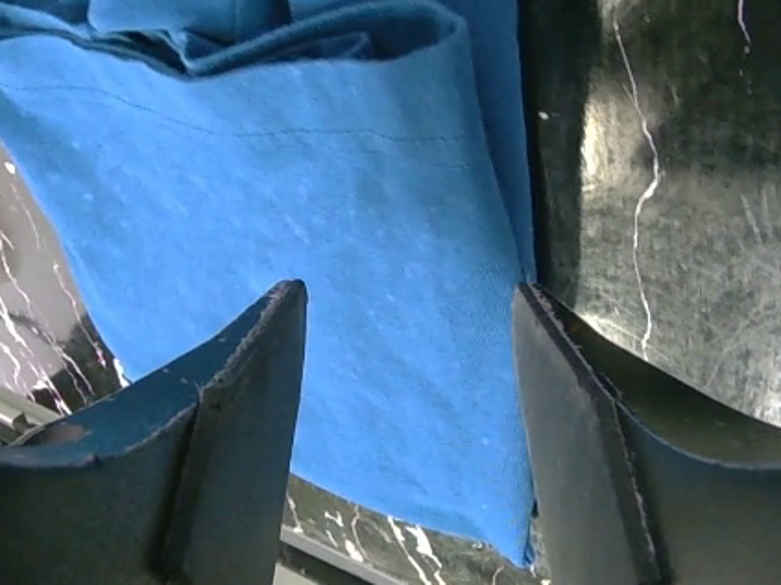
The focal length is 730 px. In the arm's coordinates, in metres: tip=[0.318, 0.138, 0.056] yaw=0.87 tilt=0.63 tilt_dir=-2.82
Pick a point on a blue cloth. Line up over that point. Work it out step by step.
Blue cloth: pixel (233, 45)
Going straight down, the gripper lands at: (466, 234)
Error right in the image ≈ -0.063 m
Error up in the image ≈ 0.036 m
Image right, in the arm's axes = (cos(yaw), sin(yaw)) = (cos(0.87), sin(0.87)) = (0.645, 0.764)
Image up, in the arm's axes = (-sin(yaw), cos(yaw)) = (-0.764, 0.645)
Move = error right × image right + error up × image up = -0.063 × (0.645, 0.764) + 0.036 × (-0.764, 0.645) = (-0.068, -0.025) m
Target = tip + move = (0.318, 0.138) + (-0.068, -0.025) = (0.250, 0.113) m
Length of the move = √((-0.068)² + (-0.025)²) = 0.072 m
Lined up before the move (within 0.02 m)? 0.072 ≥ 0.02, so no
